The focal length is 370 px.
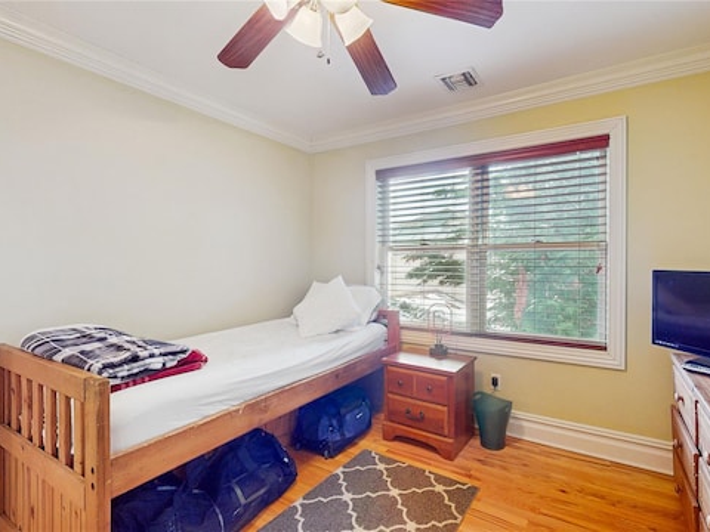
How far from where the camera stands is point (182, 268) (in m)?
2.69

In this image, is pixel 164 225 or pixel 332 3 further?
pixel 164 225

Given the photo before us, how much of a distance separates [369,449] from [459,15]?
2.44 metres

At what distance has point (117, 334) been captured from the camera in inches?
77.7

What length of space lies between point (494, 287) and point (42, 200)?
2747 mm

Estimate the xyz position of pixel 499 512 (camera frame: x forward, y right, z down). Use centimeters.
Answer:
(175, 73, 123)

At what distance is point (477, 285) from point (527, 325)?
18.2 inches

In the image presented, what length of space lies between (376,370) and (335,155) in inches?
78.5

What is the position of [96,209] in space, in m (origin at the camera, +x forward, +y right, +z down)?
(2.29, -1.44, -0.32)

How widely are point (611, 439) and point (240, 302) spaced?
280 cm

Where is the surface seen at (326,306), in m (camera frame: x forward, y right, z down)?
(2.87, -0.20, 0.31)

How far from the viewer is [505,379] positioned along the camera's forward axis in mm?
2533

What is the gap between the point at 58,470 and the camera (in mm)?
1534

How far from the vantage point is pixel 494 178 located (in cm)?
262

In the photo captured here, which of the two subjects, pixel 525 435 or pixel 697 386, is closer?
pixel 697 386

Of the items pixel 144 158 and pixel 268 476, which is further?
pixel 144 158

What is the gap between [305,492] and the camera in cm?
204

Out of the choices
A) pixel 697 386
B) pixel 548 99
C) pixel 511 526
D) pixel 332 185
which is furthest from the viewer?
pixel 332 185

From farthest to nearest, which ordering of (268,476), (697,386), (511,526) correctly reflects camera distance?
(268,476), (511,526), (697,386)

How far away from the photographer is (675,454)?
5.54 ft

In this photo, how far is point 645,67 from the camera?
6.45 ft

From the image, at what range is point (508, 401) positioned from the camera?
241cm

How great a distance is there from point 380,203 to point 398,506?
2.26m
